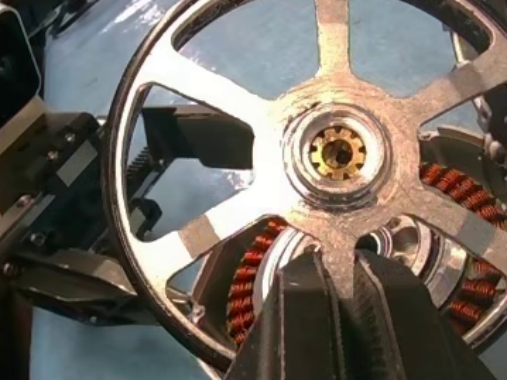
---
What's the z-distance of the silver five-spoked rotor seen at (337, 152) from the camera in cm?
9.5 cm
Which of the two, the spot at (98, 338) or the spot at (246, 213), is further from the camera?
the spot at (98, 338)
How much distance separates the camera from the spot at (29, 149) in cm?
20.9 cm
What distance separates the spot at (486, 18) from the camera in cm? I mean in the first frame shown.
9.8 cm
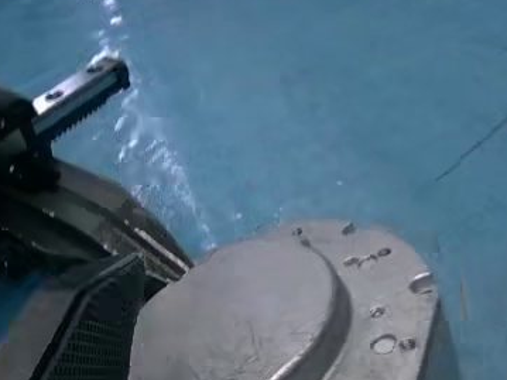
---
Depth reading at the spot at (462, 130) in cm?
22.5 cm
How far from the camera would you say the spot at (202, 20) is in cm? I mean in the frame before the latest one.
10.1 cm
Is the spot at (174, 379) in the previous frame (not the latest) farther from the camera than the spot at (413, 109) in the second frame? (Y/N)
N
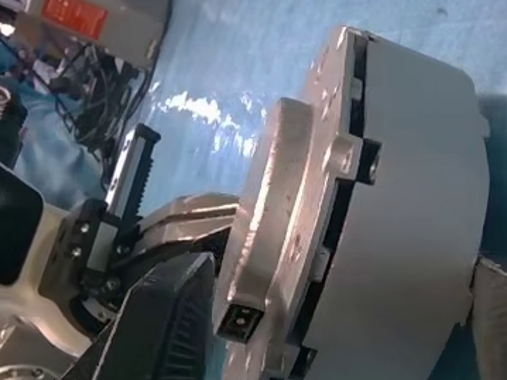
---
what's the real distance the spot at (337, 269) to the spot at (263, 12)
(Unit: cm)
28.0 cm
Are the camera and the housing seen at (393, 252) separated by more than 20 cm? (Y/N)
N
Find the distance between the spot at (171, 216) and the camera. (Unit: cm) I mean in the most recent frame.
20.6 cm
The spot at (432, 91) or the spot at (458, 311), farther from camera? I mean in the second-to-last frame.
the spot at (432, 91)
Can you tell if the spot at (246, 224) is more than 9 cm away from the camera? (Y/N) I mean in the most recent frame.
Y
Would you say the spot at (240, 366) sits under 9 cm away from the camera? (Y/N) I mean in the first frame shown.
Y
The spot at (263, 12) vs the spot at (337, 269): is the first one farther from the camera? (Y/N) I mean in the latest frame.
Y
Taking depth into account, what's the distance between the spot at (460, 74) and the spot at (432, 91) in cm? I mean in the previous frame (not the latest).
1.8 cm
